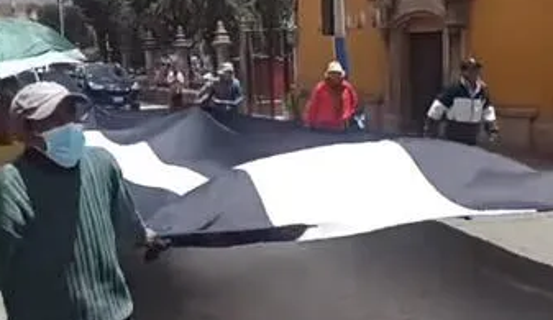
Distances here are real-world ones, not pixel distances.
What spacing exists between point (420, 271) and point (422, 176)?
1.77m

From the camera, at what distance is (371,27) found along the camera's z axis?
21052mm

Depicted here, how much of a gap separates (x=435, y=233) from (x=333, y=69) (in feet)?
8.04

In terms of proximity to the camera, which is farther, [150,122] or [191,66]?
[191,66]

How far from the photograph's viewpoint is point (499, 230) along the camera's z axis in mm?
9575

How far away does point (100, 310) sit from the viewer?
3268mm

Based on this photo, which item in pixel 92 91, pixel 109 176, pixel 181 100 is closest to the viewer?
pixel 109 176

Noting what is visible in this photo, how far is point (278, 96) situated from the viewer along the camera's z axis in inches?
1136

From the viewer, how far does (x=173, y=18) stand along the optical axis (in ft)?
115

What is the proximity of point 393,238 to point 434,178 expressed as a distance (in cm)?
281

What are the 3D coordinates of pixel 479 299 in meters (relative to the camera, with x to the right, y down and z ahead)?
(1.50, 1.03, 6.87)

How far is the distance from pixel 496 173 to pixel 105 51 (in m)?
55.3

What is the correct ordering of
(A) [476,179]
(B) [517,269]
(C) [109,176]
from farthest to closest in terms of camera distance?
(B) [517,269]
(A) [476,179]
(C) [109,176]

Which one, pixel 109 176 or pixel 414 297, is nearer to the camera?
pixel 109 176

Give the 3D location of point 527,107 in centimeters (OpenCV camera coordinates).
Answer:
(432, -91, 1603)

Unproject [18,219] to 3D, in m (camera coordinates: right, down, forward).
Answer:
(-0.81, 0.19, 3.09)

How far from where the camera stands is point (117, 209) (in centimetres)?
349

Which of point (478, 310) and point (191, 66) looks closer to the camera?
point (478, 310)

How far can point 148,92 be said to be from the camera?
39.3 m

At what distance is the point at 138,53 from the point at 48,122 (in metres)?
50.9

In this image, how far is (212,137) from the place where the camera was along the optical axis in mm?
8134

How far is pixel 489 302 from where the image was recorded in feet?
22.2

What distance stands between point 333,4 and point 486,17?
2795mm
